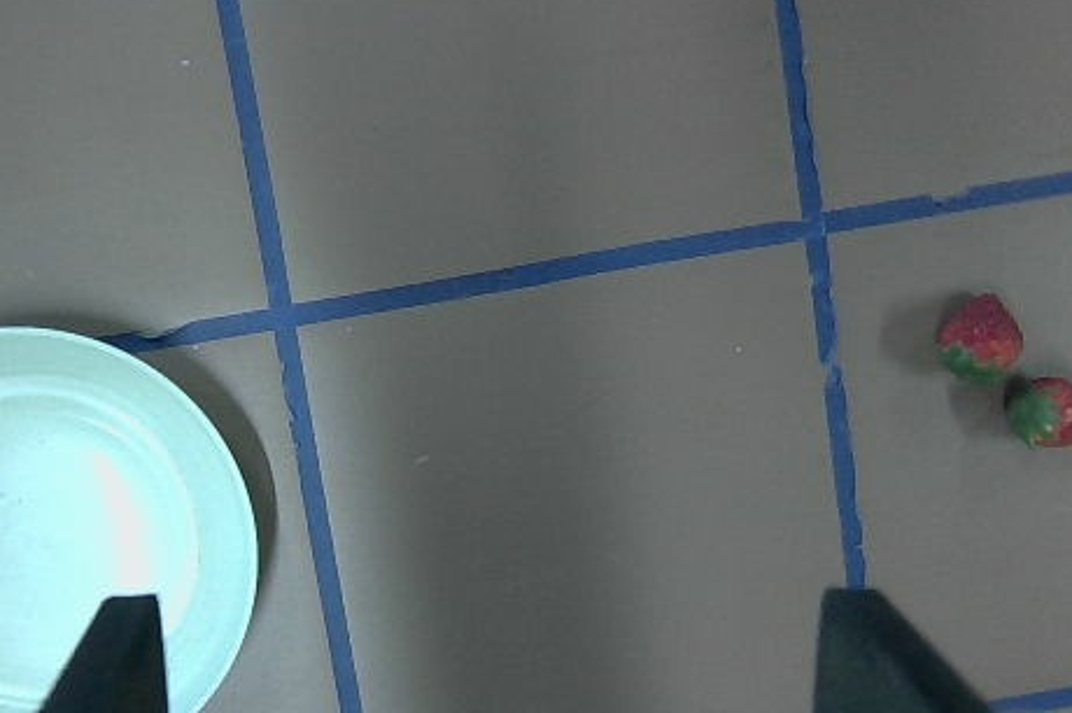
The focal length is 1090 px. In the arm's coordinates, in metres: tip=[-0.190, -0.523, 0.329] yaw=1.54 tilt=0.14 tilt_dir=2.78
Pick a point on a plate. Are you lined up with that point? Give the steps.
Plate: at (15, 476)
Going straight down, the gripper lands at: (421, 393)
Gap right in the image ≈ -0.174 m
Gap up in the image ≈ -0.030 m
Image right, in the arm's axes = (cos(yaw), sin(yaw)) = (cos(1.54), sin(1.54)) = (0.031, 1.000)
Image up, in the arm's axes = (-sin(yaw), cos(yaw)) = (-1.000, 0.031)
Move = gap right × image right + gap up × image up = -0.174 × (0.031, 1.000) + (-0.030) × (-1.000, 0.031) = (0.025, -0.175) m
Target = tip + move = (-0.190, -0.523) + (0.025, -0.175) = (-0.165, -0.698) m
Length of the move = √(0.025² + (-0.175)²) = 0.177 m
Lined up (within 0.02 m)? 0.177 ≥ 0.02, so no
